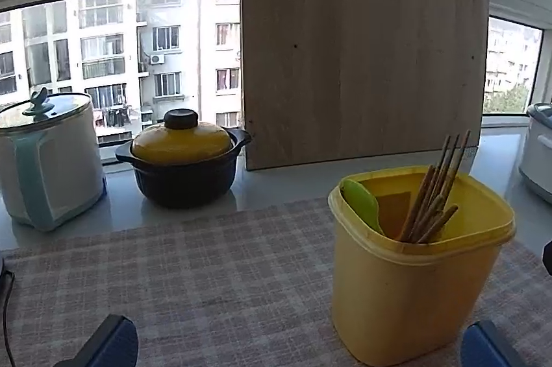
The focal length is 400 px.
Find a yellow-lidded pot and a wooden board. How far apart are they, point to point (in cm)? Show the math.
Yellow-lidded pot: at (182, 137), depth ≈ 53.0 cm
Wooden board: at (363, 41), depth ≈ 66.1 cm
Offset in the image plane ≈ 34.1 cm
Depth offset = 66.1 − 53.0 = 13.1 cm
Distance = √(offset in the image plane² + depth offset²) = √(34.1² + 13.1²) = 36.5 cm
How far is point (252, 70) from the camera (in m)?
0.61
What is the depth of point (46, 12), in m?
0.53
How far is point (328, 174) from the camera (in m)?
0.68
